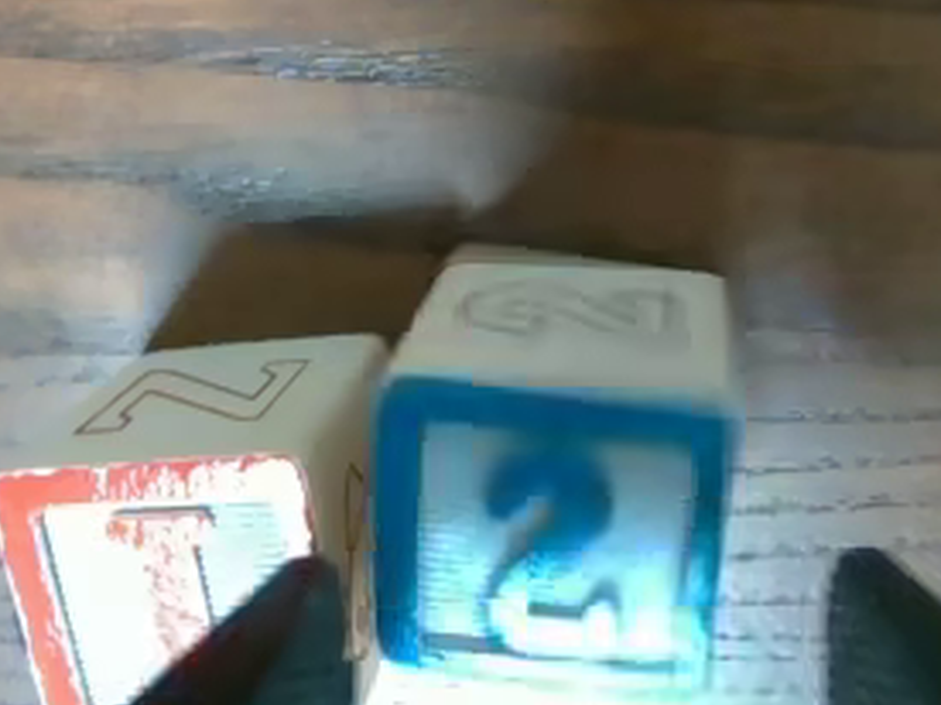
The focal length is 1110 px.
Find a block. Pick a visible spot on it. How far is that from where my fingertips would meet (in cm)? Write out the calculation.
Where the fingertips would meet: at (569, 639), depth ≈ 9.5 cm
Block: at (562, 402), depth ≈ 9.1 cm
Ahead = object depth - fingertip depth = 9.1 - 9.5 = -0.4 cm
Right of the fingertips ≈ -0.1 cm
Down from the fingertips ≈ -2.1 cm
Distance = sqrt(ahead^2 + right^2 + down^2) = sqrt((-0.4)^2 + (-0.1)^2 + (-2.1)^2) = 2.1 cm
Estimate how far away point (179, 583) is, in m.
0.097
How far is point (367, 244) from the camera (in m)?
0.121
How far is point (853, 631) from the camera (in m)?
0.084
